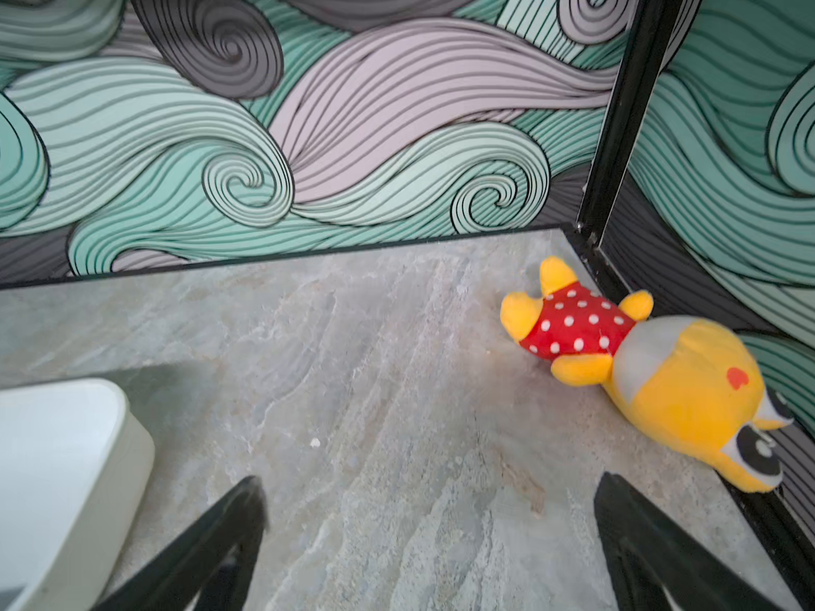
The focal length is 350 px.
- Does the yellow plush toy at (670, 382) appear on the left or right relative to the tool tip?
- right
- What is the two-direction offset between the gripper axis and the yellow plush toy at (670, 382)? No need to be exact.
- right 17 centimeters; down 7 centimeters
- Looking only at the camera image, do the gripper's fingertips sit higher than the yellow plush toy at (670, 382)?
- no
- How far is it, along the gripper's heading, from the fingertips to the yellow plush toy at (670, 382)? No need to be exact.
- approx. 13 centimeters
